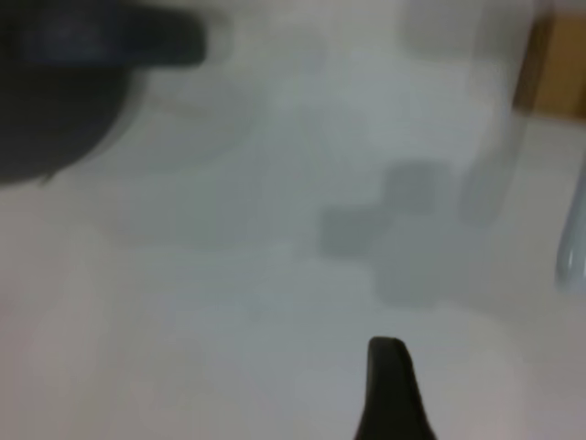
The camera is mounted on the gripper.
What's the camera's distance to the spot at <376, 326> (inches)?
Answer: 10.5
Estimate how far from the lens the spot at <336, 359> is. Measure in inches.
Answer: 10.7
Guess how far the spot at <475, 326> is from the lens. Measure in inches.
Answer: 10.2
